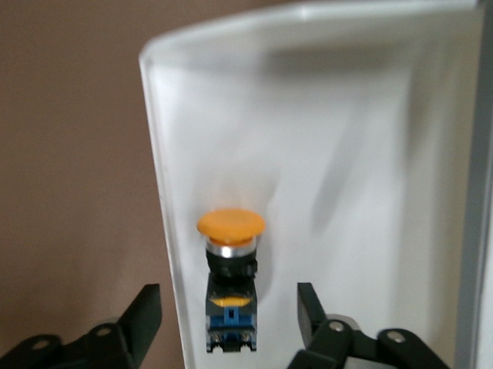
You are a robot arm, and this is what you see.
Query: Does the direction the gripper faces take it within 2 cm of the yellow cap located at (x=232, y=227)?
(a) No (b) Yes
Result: (a)
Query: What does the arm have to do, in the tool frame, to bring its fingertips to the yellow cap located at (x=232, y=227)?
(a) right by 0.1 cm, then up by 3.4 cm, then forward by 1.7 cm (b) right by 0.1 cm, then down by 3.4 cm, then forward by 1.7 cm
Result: (a)
